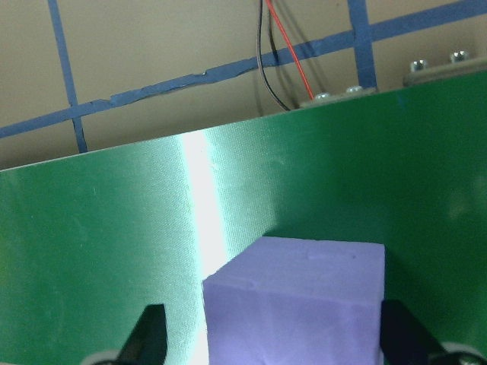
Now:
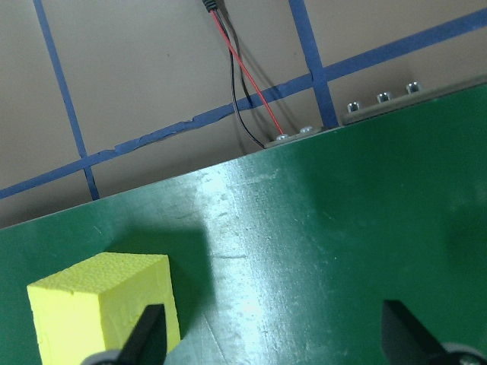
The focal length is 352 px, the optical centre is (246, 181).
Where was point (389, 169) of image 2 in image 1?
[456, 145]
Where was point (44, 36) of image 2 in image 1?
out of view
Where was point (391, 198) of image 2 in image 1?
[453, 181]
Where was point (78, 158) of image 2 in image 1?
[67, 106]
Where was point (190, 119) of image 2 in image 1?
[202, 72]
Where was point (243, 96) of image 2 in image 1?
[269, 51]
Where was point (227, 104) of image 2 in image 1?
[249, 58]
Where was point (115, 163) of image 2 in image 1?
[109, 116]
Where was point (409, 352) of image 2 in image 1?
on the gripper
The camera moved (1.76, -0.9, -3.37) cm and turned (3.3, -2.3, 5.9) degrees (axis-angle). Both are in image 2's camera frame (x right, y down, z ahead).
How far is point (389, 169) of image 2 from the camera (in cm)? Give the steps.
Match in image 1: (456, 145)
Lens distortion: small
Without the rotation = (456, 145) rotated by (-3.3, 2.3, -5.9) degrees = (470, 142)
Shift in x = 470 − 389 = 81 px
Pixels from centre = 470 − 246 = 224 px
Depth = (focal length × move right − pixels from centre × move ahead) / shift = (352 × 1.76 − 224 × (-3.37)) / 81 = (619.52 − (-754.88)) / 81 = 1374.4 / 81 = 17.0 cm
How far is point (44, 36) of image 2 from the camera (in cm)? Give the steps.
Match in image 1: out of view, so can't triangulate
Estimated depth ≈ 33.9 cm
